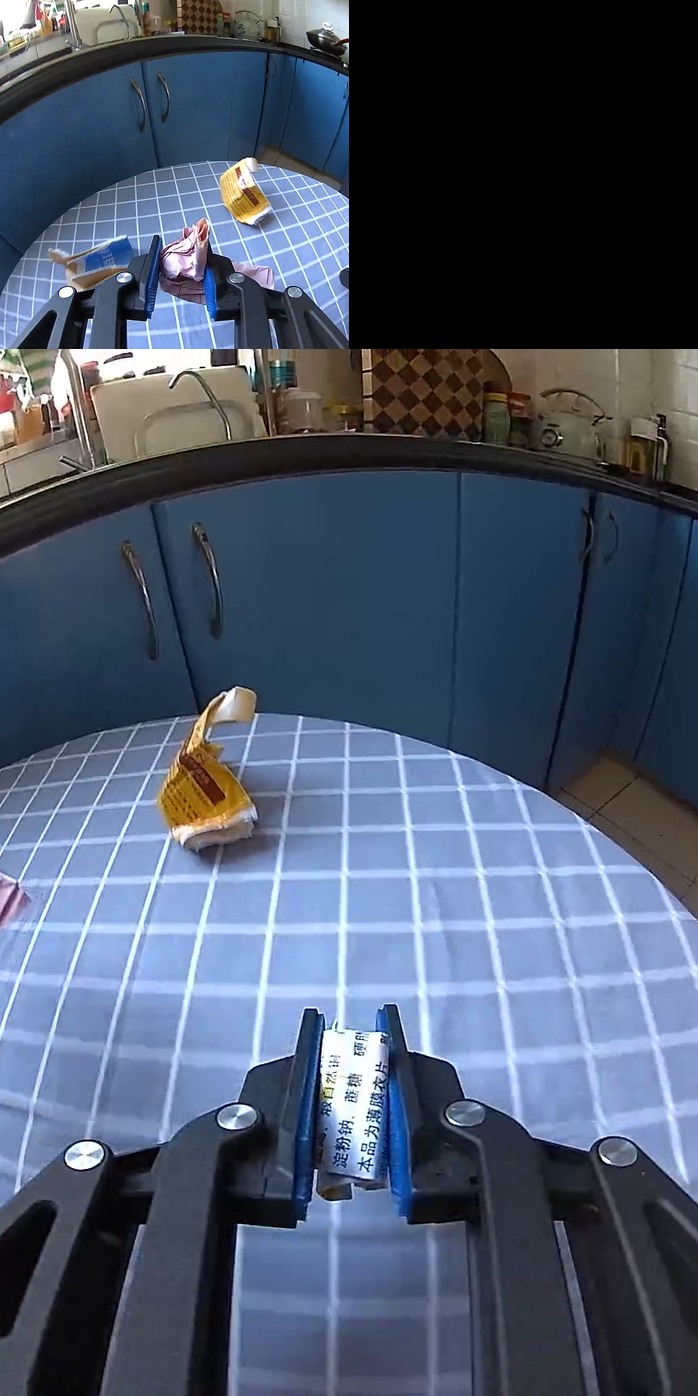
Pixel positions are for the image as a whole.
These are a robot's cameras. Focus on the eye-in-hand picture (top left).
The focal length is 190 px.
The width across the yellow printed wrapper at column 243, row 193 works out to two inches.
Out of the round table at column 321, row 214 and the crumpled pink paper at column 187, row 258, the one further from the camera is the round table.
The distance between the lens and the yellow printed wrapper at column 243, row 193 is eight inches.
